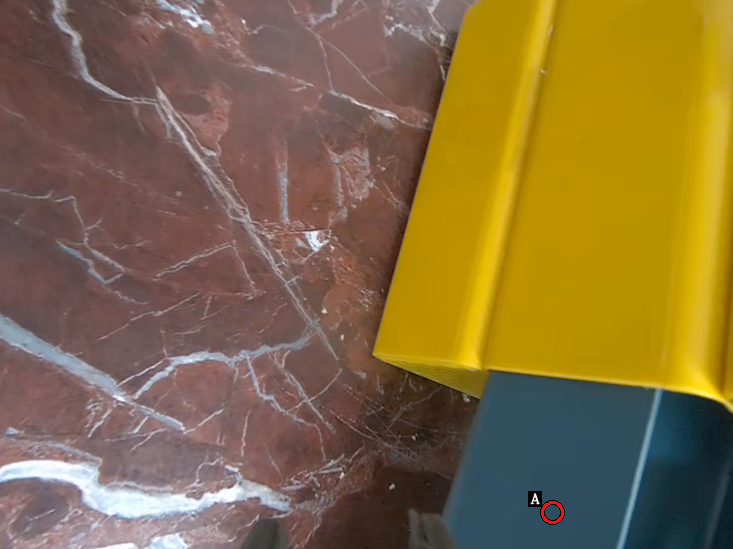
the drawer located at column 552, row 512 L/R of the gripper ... right
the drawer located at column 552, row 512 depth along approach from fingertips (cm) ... 2.9
